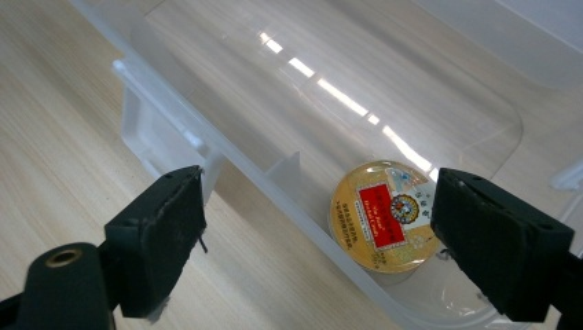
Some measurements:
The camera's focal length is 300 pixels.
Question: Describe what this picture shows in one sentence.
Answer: A round gold tin with a red label sits inside a clear plastic container on a light wood-grain surface, with black gripper fingers reaching in from the bottom of the view.

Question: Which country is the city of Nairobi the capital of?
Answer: Nairobi is the capital of Kenya.

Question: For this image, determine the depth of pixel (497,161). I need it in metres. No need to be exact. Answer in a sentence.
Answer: The depth of pixel (497,161) is 0.22 metres.

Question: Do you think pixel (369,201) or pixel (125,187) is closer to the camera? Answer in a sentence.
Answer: Between pixel (125,187) and pixel (369,201), the nearer to the camera turns out to be pixel (369,201).

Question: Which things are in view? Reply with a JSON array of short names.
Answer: ["round gold tin", "clear plastic container", "light wood-grain surface", "black gripper fingers"]

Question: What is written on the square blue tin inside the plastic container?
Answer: The tin is not square and blue; it is round and gold with a red label.

